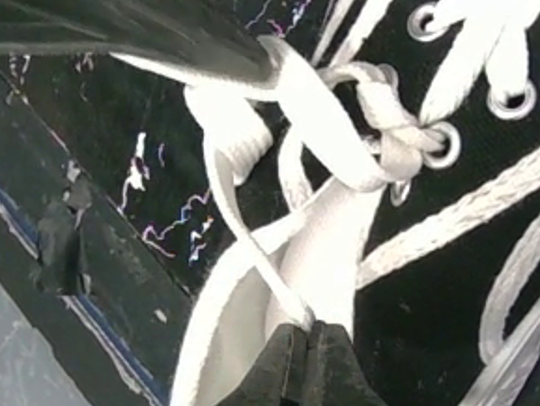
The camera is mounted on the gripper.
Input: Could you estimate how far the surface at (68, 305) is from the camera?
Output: 400mm.
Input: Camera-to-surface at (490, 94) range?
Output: 139mm.
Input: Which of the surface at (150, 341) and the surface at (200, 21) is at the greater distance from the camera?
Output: The surface at (150, 341).
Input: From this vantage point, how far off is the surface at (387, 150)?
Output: 145mm.
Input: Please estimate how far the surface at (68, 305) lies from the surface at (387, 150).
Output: 287mm.
